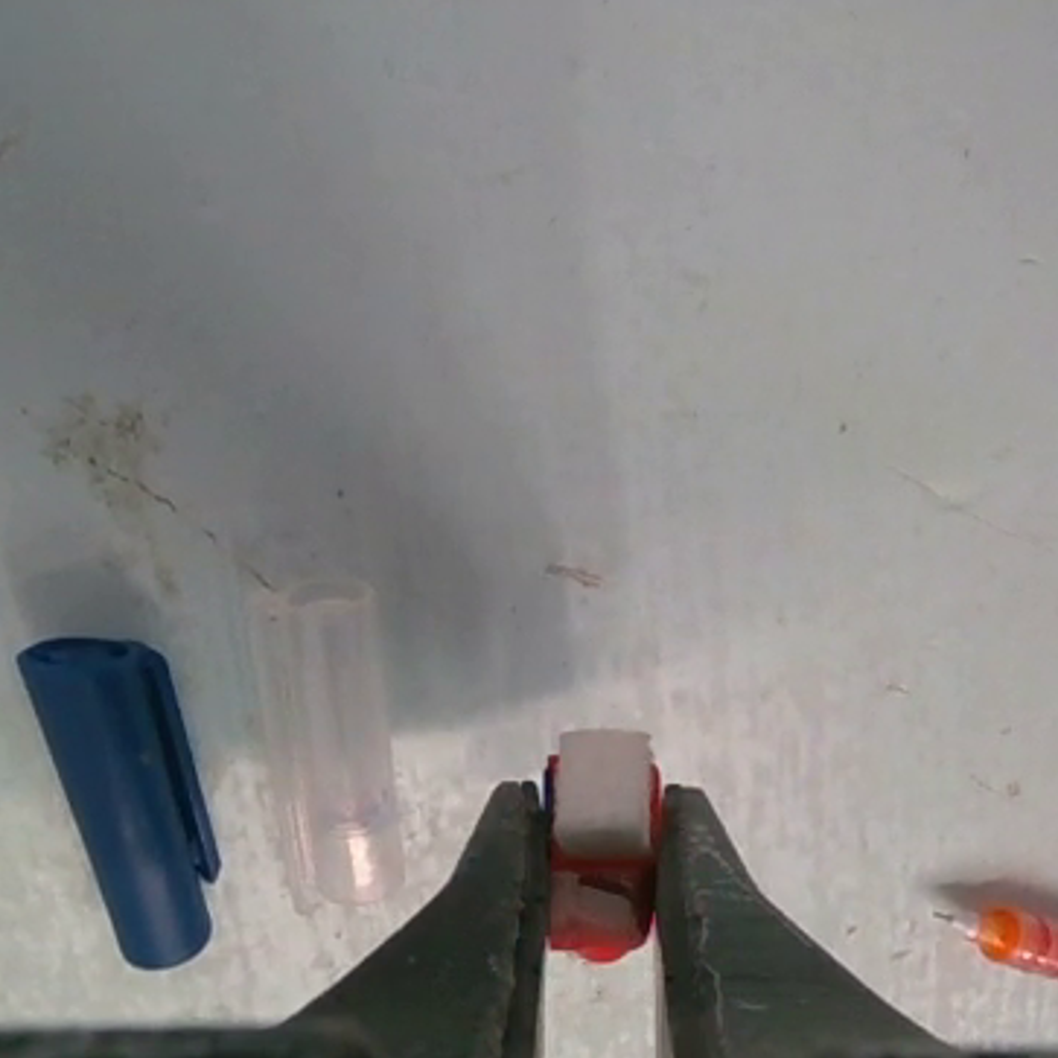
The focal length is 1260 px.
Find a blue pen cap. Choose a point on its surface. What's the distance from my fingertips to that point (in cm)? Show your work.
Where the fingertips would meet: at (609, 813), depth ≈ 14.9 cm
Blue pen cap: at (100, 683), depth ≈ 13.6 cm
Ahead = object depth − fingertip depth = 13.6 − 14.9 = -1.3 cm
Right of the fingertips ≈ -5.5 cm
Down from the fingertips ≈ -1.6 cm
Distance = √(ahead² + right² + down²) = √((-1.3)² + (-5.5)² + (-1.6)²) = 5.9 cm
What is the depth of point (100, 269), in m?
0.128
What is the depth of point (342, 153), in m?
0.132
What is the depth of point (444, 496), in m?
0.150
